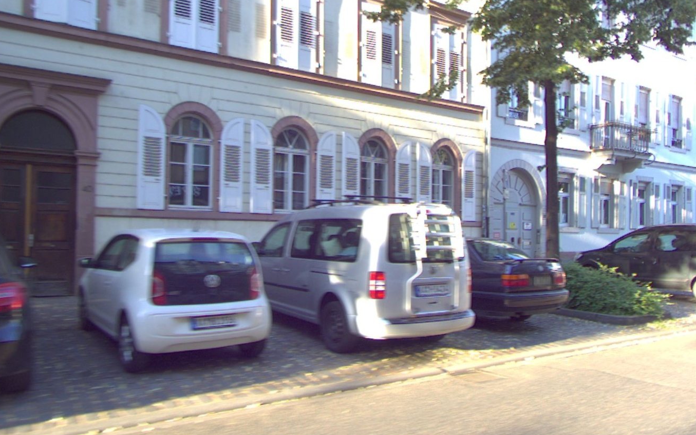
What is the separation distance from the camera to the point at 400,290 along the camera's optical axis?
19.8 ft

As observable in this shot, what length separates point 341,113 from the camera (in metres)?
14.1

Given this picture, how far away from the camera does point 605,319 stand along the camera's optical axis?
944 cm

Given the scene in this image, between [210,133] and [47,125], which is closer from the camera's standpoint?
[47,125]

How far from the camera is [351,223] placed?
641cm

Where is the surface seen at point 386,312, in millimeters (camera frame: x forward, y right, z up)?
(6023, 427, -1047)

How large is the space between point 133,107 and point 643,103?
2125 centimetres

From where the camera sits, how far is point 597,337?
26.4 ft

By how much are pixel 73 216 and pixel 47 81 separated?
260cm

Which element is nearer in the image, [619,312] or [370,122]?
[619,312]

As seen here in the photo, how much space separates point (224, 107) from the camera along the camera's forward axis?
39.8 ft

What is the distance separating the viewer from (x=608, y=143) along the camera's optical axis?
21.6 m

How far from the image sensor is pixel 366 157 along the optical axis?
14831mm

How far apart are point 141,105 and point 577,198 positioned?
15987 millimetres

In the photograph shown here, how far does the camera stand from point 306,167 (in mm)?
13684

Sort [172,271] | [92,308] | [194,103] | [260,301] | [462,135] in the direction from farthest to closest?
[462,135] → [194,103] → [92,308] → [260,301] → [172,271]

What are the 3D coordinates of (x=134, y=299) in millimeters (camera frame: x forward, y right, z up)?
(5131, -2175, -801)

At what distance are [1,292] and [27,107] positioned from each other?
7473mm

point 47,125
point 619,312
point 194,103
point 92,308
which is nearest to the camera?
point 92,308

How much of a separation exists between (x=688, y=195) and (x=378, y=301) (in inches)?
958

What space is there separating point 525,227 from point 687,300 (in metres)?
6.92

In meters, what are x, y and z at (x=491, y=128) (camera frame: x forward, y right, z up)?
(17.46, 4.67, 2.79)

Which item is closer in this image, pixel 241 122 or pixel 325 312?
pixel 325 312
